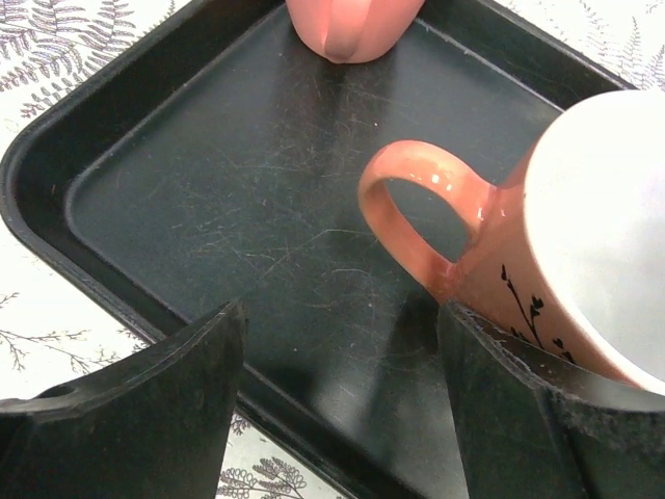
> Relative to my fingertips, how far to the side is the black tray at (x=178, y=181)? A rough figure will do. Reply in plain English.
I'd say 74 millimetres left.
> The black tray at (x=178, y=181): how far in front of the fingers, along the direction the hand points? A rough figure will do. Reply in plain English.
Close to 74 millimetres.
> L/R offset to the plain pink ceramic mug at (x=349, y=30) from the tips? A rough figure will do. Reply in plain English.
Best guess: 3 millimetres right.
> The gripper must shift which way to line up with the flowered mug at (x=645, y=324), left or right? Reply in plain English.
I'm going with right.
